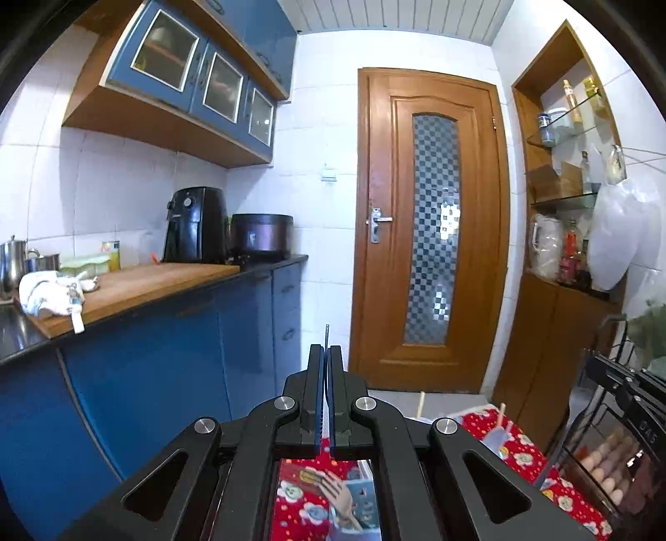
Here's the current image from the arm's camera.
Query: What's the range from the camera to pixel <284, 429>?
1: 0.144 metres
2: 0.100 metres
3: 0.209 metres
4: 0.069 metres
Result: 4
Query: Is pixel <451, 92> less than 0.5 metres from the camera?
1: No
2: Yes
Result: 1
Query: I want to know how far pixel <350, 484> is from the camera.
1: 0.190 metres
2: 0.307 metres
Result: 1
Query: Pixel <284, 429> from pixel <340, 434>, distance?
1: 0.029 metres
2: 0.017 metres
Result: 2
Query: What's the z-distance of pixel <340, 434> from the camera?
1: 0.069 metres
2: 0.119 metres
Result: 1
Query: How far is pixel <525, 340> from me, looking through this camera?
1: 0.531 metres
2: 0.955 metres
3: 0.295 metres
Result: 2
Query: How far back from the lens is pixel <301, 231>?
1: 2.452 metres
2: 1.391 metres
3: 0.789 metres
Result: 2
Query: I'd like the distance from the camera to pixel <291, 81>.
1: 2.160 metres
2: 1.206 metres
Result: 2
